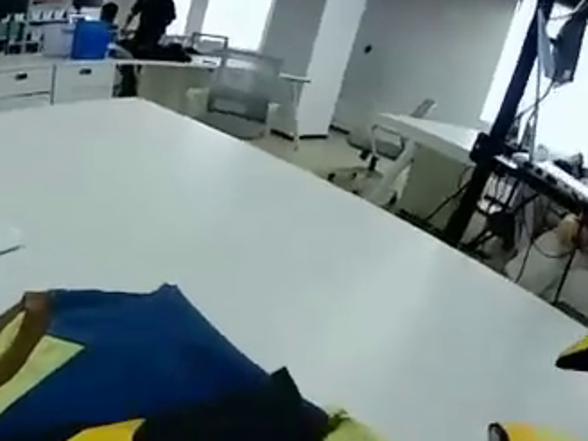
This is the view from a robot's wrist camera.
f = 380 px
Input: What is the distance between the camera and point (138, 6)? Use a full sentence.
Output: Looking through the camera, point (138, 6) is about 3.884 metres away.
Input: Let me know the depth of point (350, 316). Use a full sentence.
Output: Point (350, 316) sits 0.298 metres from the camera.
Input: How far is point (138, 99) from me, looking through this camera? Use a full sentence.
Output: In camera coordinates, point (138, 99) has a depth of 0.891 metres.
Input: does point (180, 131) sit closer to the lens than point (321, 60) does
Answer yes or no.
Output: Yes
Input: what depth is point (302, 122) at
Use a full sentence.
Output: The camera is separated from point (302, 122) by 4.294 metres.
